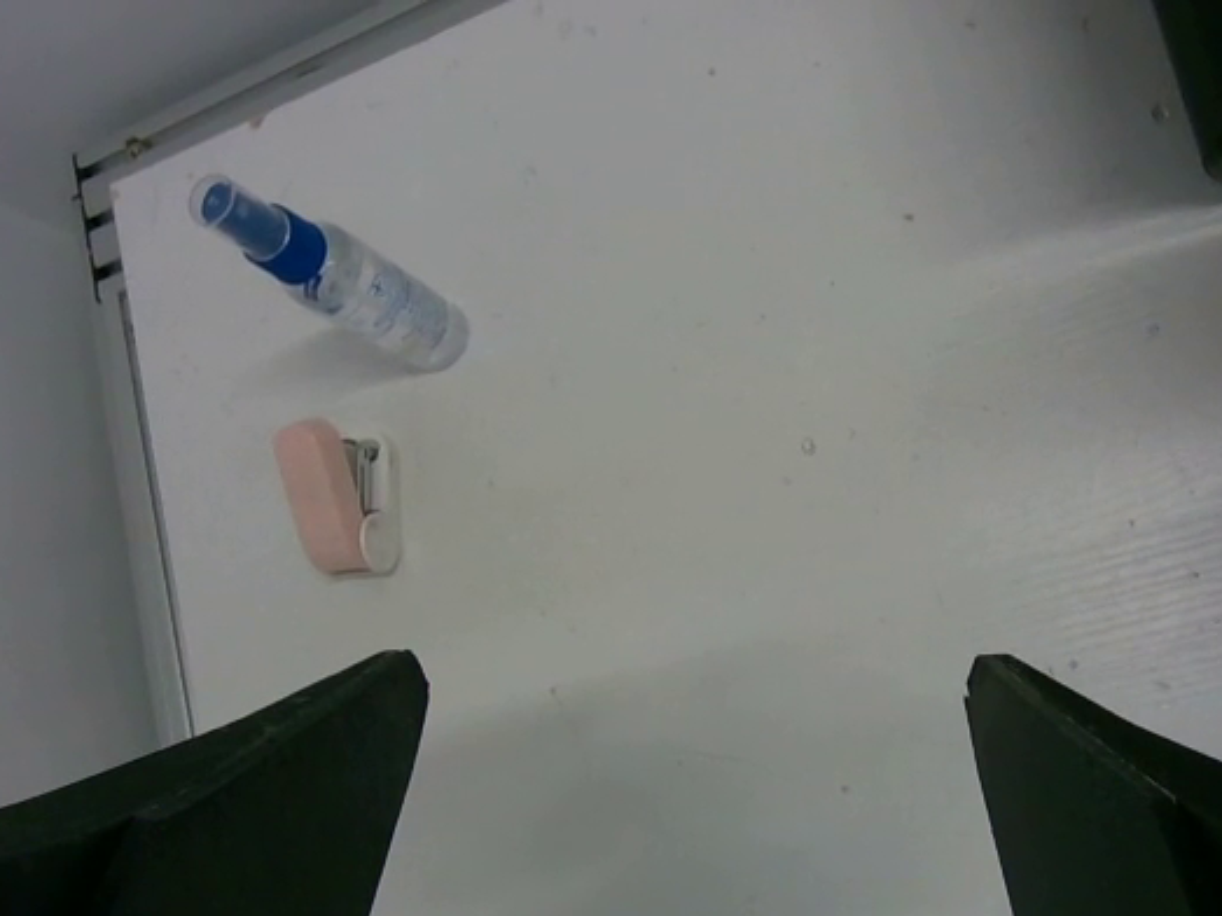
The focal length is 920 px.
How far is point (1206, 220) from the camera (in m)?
0.328
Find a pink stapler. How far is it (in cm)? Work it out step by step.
Position in the image: (339, 477)
Endpoints: (332, 427), (344, 576)
Apparent size = sqrt((344 - 332)^2 + (576 - 427)^2) = 149 px
Actual size: about 6.1 cm
Distance = focal length * actual size / apparent size = 920 * 6.1 / 149 = 37.7 cm
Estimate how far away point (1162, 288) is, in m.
0.329
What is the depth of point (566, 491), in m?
0.381
